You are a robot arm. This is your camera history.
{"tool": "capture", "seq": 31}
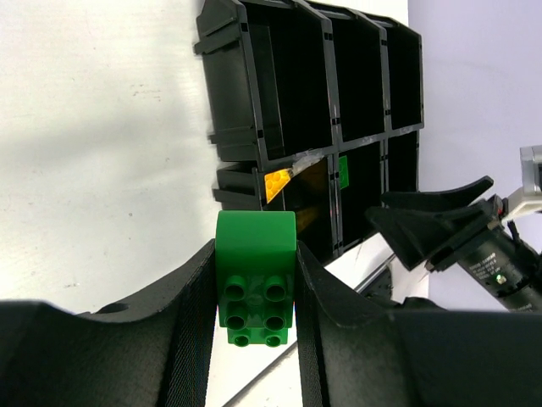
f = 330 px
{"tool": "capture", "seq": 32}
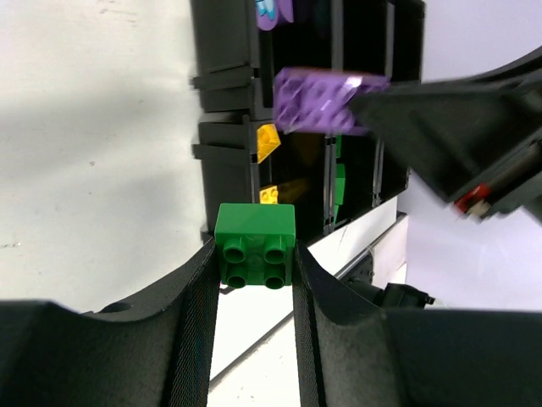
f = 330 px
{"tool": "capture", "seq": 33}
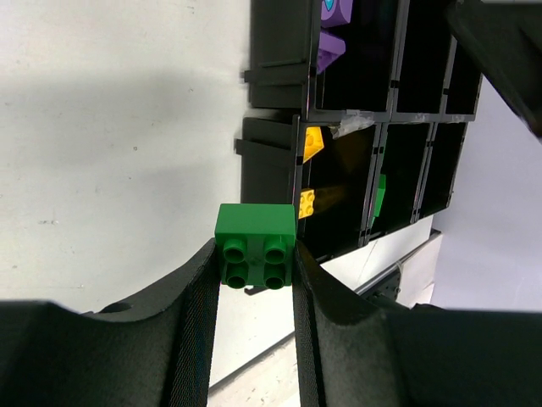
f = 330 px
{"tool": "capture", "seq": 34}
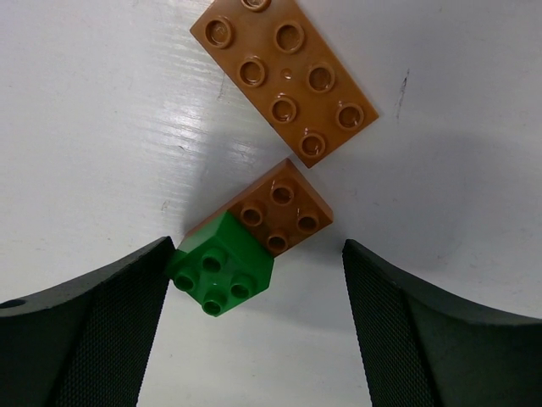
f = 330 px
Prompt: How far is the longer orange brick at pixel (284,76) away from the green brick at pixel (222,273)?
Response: 7.6cm.

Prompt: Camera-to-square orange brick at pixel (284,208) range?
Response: 13.2cm.

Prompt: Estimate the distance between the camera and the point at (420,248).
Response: 14.6cm.

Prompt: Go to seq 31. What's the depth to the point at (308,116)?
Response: 38.7cm.

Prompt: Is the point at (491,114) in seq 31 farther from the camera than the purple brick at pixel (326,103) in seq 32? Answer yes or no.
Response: Yes.

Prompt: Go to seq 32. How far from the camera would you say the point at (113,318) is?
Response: 6.7cm.

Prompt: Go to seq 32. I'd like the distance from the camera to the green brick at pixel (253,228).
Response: 12.7cm.

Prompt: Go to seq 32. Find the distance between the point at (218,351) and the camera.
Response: 38.9cm.

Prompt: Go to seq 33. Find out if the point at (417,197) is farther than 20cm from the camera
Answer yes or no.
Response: Yes.

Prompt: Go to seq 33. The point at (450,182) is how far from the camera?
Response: 49.8cm.

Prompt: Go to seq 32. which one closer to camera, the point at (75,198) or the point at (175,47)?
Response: The point at (75,198).

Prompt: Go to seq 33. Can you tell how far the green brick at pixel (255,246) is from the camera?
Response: 12.8cm.

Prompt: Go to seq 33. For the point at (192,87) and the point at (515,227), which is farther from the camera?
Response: The point at (515,227).

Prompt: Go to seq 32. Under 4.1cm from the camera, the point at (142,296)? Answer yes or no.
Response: No.

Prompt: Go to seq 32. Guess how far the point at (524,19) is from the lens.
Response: 52.6cm.

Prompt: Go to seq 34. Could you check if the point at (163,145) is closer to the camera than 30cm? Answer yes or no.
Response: Yes.

